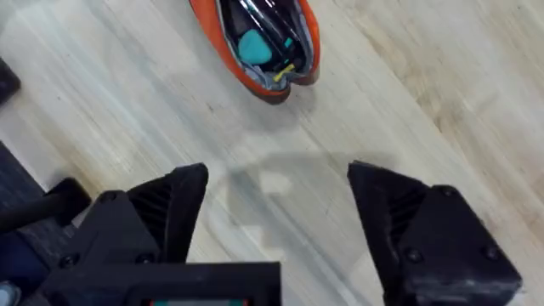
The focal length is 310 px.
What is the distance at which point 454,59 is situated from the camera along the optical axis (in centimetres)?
39.9

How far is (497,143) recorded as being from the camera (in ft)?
1.323

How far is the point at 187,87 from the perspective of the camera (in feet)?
1.318

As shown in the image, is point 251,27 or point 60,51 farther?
point 60,51

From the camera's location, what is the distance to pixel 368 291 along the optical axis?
411mm

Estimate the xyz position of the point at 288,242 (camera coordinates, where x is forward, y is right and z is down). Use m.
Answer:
(0.409, 0.017, 0.124)

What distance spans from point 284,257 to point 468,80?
1.089 ft

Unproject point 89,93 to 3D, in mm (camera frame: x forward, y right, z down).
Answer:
(402, -240, -71)

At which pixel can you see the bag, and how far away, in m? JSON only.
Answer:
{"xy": [256, 42], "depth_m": 0.370}

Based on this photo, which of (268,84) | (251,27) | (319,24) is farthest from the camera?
(319,24)

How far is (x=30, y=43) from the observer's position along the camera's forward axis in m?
0.399

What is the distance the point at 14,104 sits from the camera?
402mm

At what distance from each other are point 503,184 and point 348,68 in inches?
10.00

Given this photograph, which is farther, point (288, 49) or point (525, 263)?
point (525, 263)

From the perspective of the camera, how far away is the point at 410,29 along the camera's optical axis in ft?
1.306

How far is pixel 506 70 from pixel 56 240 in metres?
1.473

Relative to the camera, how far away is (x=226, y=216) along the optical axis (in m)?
0.408

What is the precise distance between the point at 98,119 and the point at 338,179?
322mm
